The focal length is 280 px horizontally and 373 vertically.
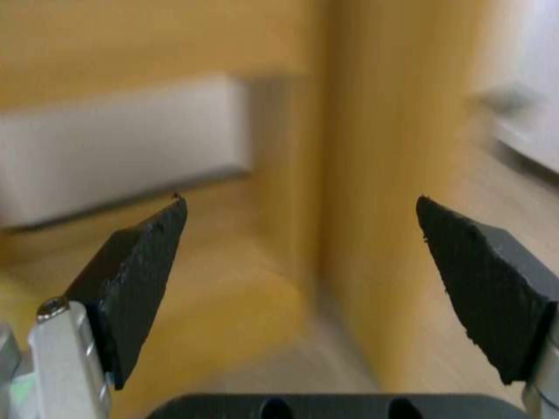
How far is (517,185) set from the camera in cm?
82.7

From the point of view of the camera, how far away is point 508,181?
2.761ft

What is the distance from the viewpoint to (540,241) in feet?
2.228

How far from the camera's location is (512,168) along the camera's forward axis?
0.896 m

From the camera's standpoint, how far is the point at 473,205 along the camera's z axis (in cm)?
77.1
